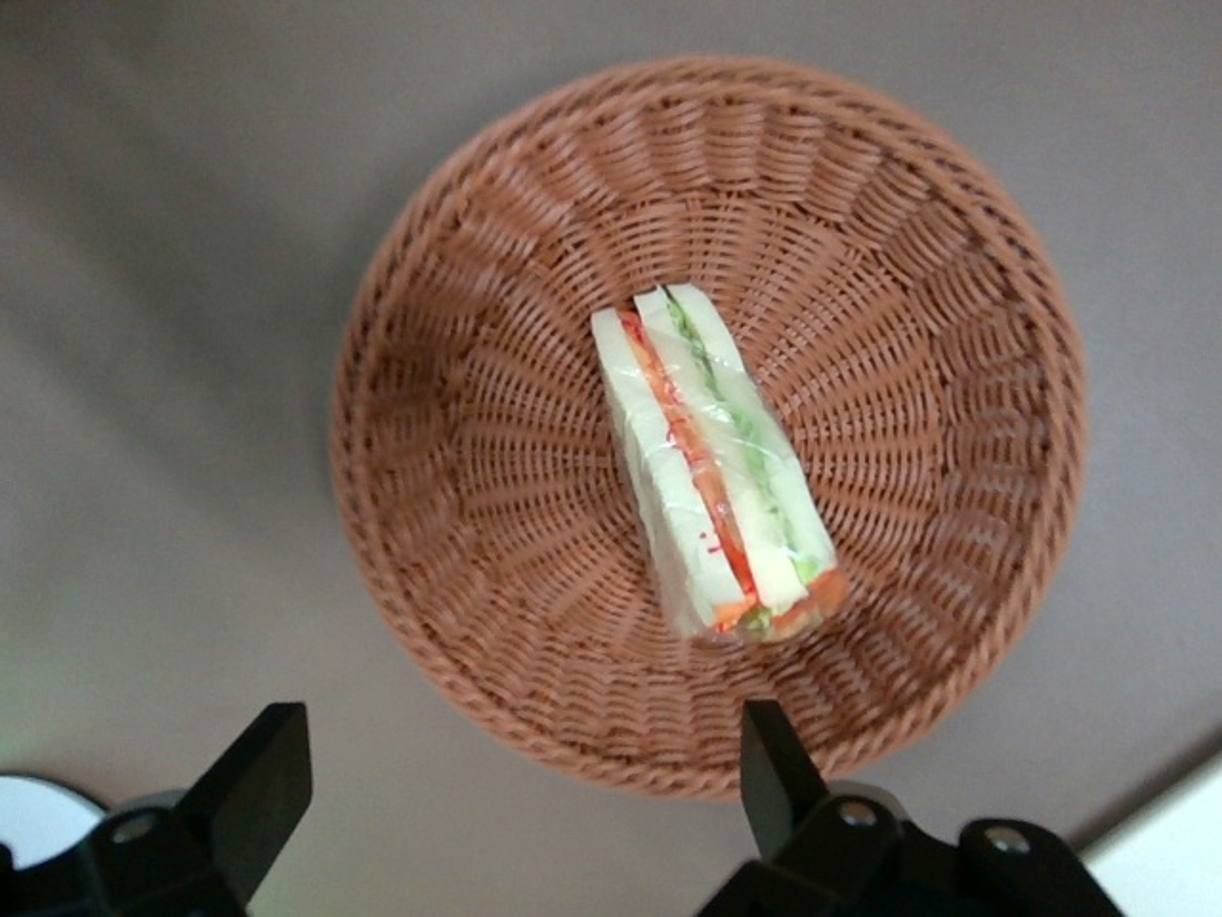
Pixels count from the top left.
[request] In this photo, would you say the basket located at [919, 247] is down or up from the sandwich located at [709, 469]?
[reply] up
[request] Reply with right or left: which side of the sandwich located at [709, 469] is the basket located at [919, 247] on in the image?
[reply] right
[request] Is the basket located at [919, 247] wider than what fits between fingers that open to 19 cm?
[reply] yes
